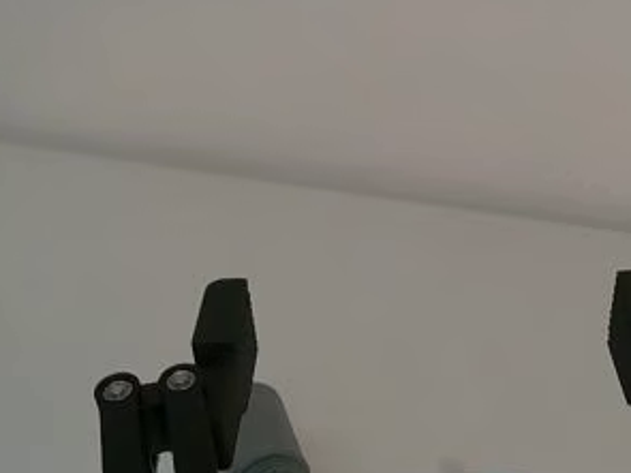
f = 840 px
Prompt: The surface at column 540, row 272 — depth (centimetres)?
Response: 40.8 cm.

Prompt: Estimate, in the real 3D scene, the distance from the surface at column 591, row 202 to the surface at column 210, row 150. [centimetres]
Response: 22.0 cm.

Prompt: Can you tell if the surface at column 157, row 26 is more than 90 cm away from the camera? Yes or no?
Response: No.

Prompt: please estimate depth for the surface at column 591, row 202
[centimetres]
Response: 44.6 cm.

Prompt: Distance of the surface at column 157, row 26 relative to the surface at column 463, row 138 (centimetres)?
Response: 17.7 cm.

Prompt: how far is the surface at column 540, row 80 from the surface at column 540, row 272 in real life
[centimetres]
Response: 9.9 cm.

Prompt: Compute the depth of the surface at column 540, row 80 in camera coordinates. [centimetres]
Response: 41.9 cm.

